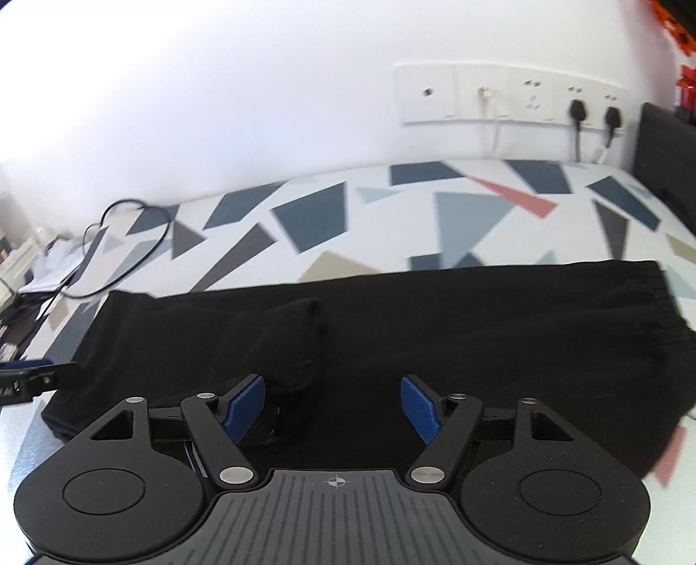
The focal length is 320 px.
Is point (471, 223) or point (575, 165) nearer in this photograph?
point (471, 223)

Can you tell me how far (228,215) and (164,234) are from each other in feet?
0.406

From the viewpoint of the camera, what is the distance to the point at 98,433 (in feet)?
0.213

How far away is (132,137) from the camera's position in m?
0.503

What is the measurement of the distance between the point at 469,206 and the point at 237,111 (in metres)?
0.401

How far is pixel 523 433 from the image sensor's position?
0.217 ft

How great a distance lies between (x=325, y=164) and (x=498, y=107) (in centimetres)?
31.6

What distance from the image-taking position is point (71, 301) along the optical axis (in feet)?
1.462

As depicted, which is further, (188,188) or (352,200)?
(188,188)

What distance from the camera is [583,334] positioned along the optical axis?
20.1cm

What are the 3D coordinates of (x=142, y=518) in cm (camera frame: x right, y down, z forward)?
(-3.2, 3.7, 3.9)

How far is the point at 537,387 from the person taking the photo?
0.189 metres

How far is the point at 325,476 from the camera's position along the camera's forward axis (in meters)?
0.057

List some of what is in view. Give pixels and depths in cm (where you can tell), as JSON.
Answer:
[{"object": "dark panel", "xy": [665, 147]}, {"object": "black garment", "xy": [435, 330], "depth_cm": 24.2}, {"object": "black cable", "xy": [157, 244]}]

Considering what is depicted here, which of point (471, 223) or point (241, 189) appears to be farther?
point (241, 189)

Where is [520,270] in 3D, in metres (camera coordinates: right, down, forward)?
(0.176, -0.028, 0.262)

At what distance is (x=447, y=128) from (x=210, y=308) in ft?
1.471

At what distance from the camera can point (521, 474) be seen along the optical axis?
5.1 centimetres
